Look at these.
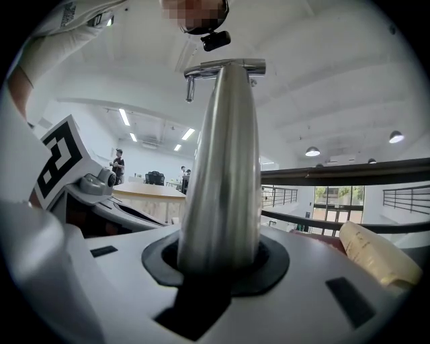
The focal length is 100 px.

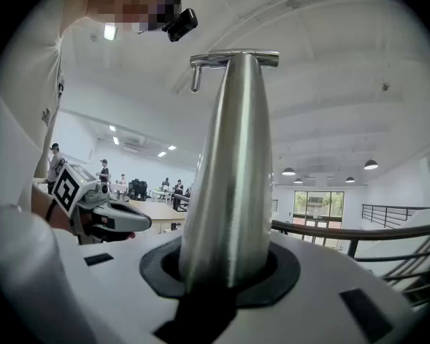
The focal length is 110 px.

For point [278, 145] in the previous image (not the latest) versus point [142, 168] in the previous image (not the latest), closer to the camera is point [278, 145] in the previous image (not the latest).
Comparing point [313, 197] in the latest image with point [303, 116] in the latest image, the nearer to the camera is point [303, 116] in the latest image.
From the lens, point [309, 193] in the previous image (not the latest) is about 5.38 metres away.
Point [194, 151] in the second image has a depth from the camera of 2.99 metres.
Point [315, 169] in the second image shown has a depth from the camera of 5.00 metres.
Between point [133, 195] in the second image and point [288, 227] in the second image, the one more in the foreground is point [288, 227] in the second image.
